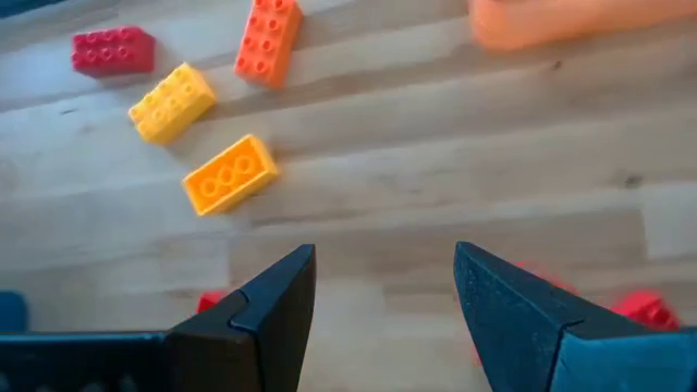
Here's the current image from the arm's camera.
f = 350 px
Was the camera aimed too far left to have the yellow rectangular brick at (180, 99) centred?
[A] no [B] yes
[A] no
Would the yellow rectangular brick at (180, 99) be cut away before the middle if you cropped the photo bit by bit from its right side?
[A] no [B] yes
[A] no
